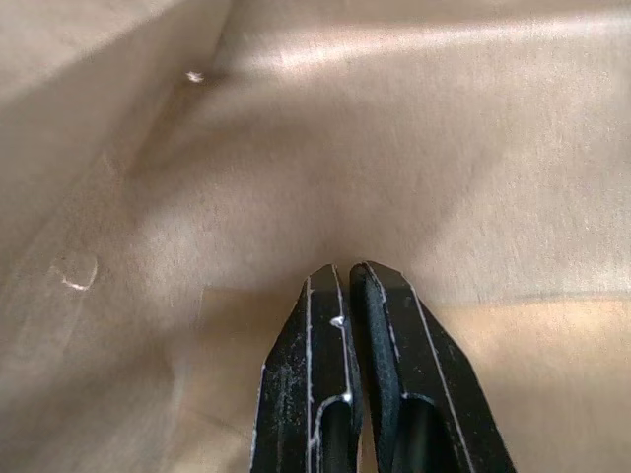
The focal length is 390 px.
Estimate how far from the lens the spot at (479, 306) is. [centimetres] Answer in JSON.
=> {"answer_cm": 10.0}
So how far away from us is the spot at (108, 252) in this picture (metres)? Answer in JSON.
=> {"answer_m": 0.098}
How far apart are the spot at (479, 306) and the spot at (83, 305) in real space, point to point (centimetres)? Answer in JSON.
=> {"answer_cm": 9.8}
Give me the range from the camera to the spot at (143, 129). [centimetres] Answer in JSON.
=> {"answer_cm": 10.7}
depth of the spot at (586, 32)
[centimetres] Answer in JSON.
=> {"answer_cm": 11.8}
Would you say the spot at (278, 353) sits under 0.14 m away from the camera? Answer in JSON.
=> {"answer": true}
